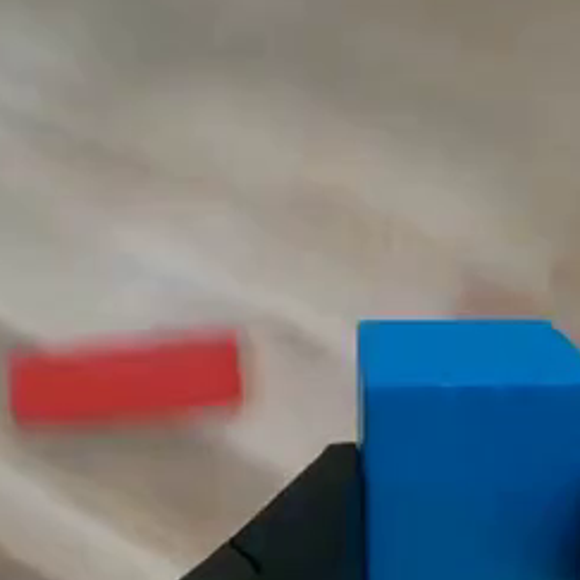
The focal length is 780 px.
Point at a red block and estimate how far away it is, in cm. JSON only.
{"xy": [137, 378], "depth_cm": 26.1}
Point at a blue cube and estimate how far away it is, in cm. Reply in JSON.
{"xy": [483, 395], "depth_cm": 9.0}
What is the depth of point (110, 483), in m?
0.265
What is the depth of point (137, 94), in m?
0.265
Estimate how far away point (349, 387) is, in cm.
24.6
